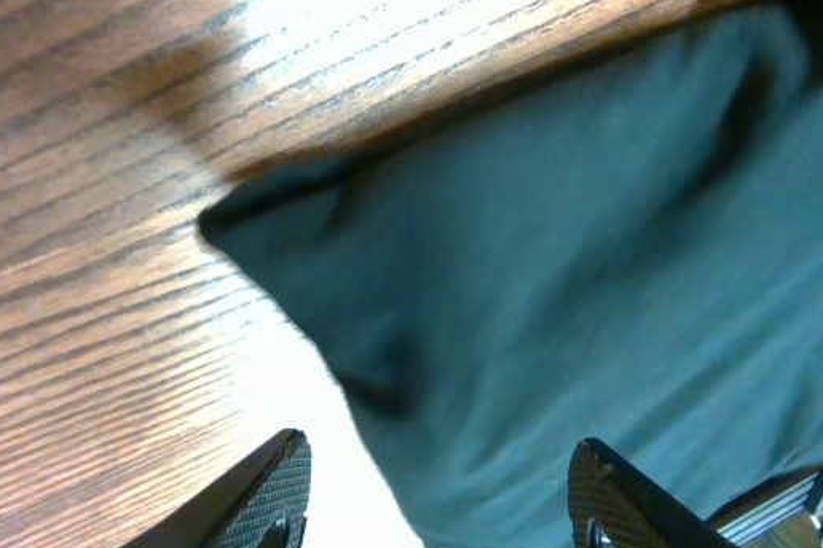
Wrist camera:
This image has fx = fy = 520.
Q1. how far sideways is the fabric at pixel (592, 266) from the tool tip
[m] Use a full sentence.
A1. Compared with the fingertips, the fabric at pixel (592, 266) sits off to the side by 0.050 m right.

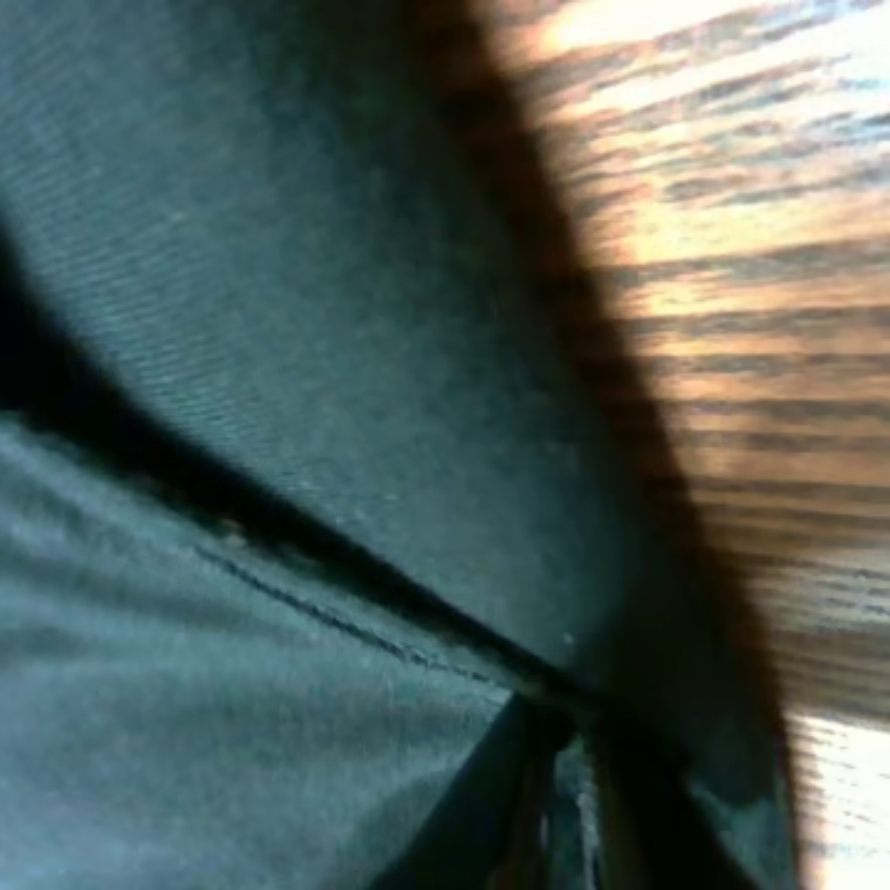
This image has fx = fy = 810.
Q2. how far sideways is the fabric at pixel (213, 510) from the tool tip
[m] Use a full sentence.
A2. Compared with the fingertips, the fabric at pixel (213, 510) sits off to the side by 0.044 m left.

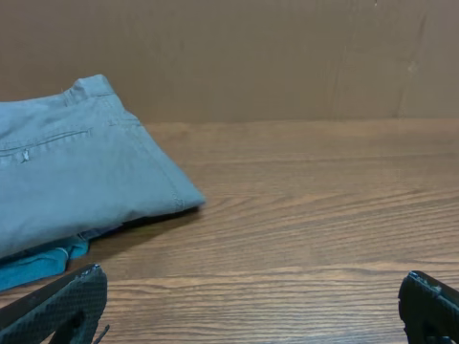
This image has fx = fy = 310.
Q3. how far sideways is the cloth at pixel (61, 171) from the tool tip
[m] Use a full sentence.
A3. Compared with the fingertips, the cloth at pixel (61, 171) sits off to the side by 0.195 m left.

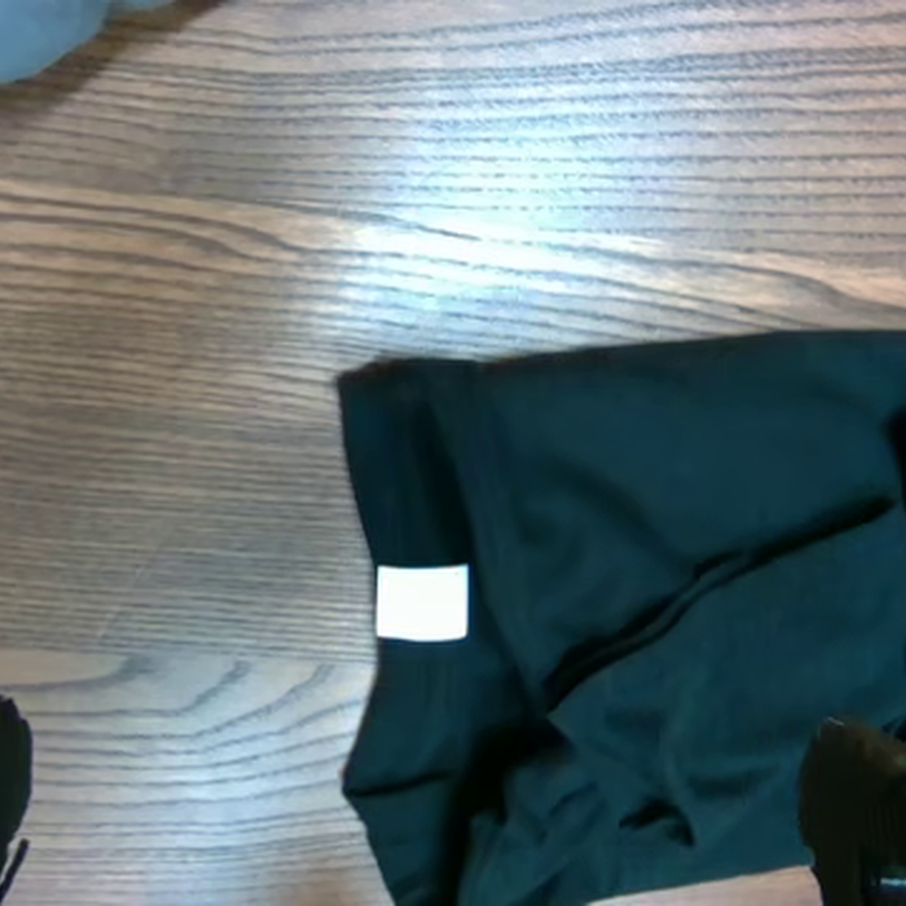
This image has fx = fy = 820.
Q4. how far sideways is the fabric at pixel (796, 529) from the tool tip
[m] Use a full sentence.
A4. Compared with the fingertips, the fabric at pixel (796, 529) sits off to the side by 0.141 m right.

